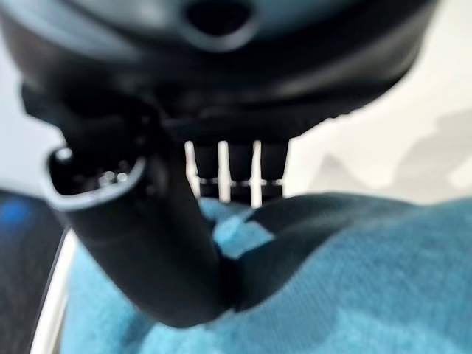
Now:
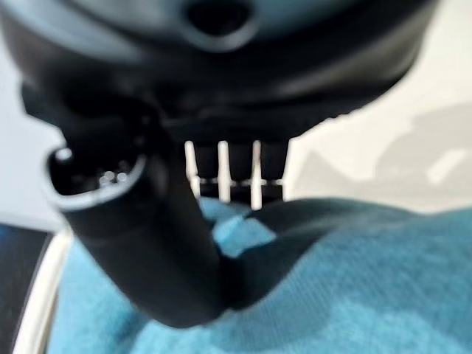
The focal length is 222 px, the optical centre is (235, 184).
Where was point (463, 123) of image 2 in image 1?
[424, 108]
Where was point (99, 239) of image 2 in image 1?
on the gripper
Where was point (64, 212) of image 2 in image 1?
on the gripper
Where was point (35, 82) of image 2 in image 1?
on the gripper
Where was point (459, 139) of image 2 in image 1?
[419, 122]
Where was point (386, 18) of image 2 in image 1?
on the gripper
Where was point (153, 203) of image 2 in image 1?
on the gripper
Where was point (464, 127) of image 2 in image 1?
[424, 112]
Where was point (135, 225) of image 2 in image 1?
on the gripper
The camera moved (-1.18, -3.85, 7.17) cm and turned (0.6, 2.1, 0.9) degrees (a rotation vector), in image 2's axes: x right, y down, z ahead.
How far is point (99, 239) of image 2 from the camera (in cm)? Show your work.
Same point in image 1: it moves with the camera, so can't triangulate
Estimated depth ≈ 6.2 cm
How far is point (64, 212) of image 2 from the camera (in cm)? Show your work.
Same point in image 1: it moves with the camera, so can't triangulate
Estimated depth ≈ 5.8 cm
